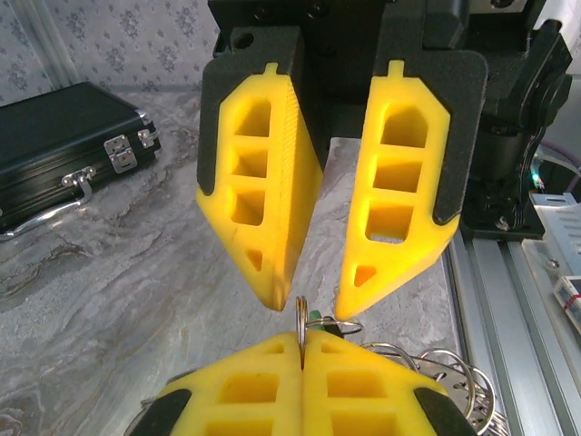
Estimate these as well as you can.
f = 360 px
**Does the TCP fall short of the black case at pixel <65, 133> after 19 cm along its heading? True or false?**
true

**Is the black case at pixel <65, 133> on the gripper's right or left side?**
left

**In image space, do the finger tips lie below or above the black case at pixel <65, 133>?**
below

